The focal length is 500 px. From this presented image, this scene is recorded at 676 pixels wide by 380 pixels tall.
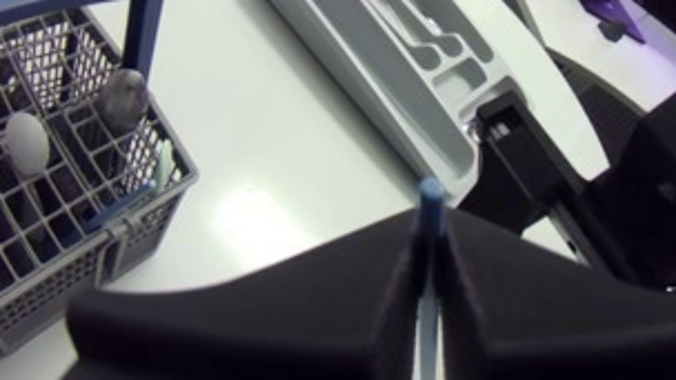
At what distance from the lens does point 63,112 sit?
24.8 centimetres

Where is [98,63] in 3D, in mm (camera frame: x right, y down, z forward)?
(-150, -70, 281)

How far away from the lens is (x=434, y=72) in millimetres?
581

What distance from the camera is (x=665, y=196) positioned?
134mm

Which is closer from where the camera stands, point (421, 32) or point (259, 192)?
point (259, 192)

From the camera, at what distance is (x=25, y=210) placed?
0.218 metres

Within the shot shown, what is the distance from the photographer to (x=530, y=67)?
82.1 centimetres

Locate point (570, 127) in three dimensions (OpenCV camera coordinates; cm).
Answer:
(39.1, -9.7, 78.4)

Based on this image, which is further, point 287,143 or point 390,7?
point 390,7

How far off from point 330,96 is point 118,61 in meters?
0.286

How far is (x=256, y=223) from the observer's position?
16.59 inches

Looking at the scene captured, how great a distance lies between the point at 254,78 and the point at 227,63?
1.24 inches

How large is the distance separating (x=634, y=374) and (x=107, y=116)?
0.903ft

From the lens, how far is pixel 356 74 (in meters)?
0.507

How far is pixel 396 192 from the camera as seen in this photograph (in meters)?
0.518

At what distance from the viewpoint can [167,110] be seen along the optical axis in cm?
42.8

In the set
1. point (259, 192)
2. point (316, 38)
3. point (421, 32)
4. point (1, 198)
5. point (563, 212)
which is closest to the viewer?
point (563, 212)

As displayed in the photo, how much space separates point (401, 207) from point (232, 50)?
236 millimetres

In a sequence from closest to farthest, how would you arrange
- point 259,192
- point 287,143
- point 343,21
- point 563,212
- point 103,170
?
point 563,212 → point 103,170 → point 259,192 → point 287,143 → point 343,21

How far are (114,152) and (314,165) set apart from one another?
244 millimetres

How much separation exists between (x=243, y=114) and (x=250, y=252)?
13.6cm

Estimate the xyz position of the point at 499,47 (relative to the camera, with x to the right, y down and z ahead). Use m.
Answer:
(0.272, -0.238, 0.797)

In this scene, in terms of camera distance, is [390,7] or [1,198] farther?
[390,7]
